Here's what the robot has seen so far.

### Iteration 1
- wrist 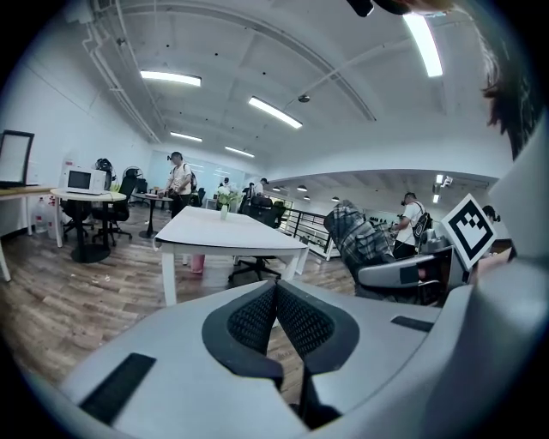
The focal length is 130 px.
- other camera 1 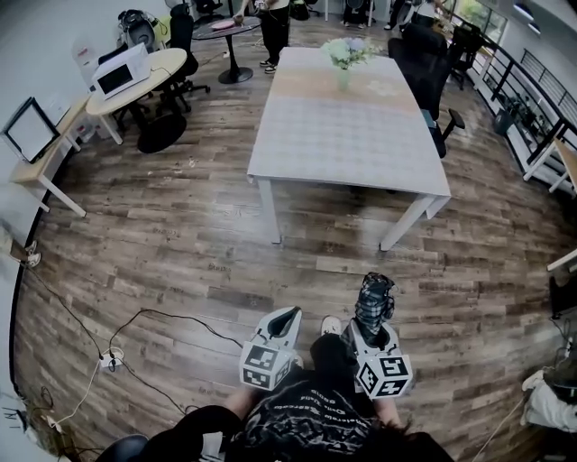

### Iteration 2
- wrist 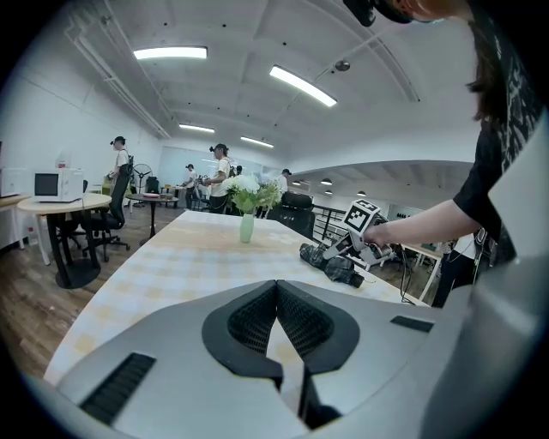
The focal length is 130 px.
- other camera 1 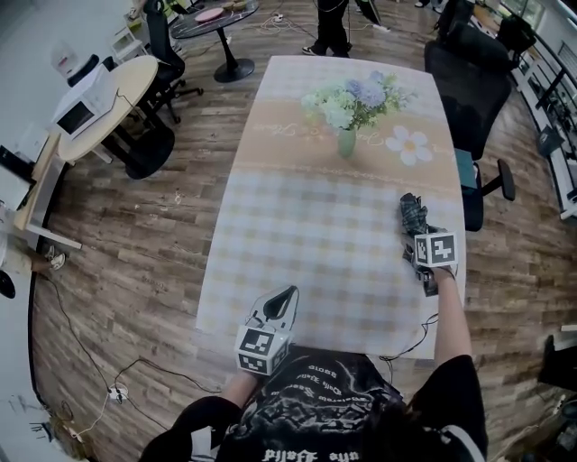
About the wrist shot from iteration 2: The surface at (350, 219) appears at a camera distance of 0.3m.
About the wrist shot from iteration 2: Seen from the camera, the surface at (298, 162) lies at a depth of 5.9m.
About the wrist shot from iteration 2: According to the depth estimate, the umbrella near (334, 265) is 0.4m from the camera.
